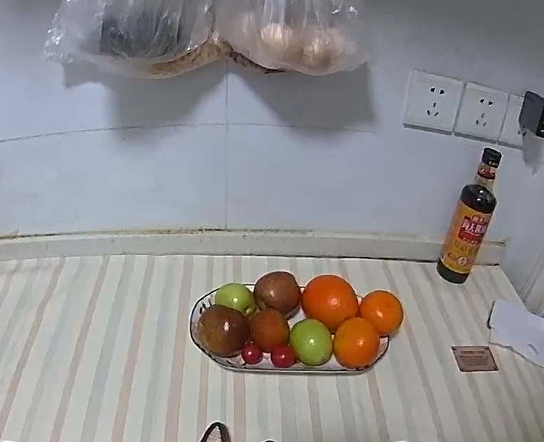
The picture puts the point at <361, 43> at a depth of 48.6 centimeters.
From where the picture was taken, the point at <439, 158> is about 68.1 centimeters away.
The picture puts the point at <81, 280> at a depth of 65.7 centimeters.
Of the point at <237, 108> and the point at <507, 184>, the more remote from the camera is the point at <507, 184>.
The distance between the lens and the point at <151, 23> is 43.1 centimeters.
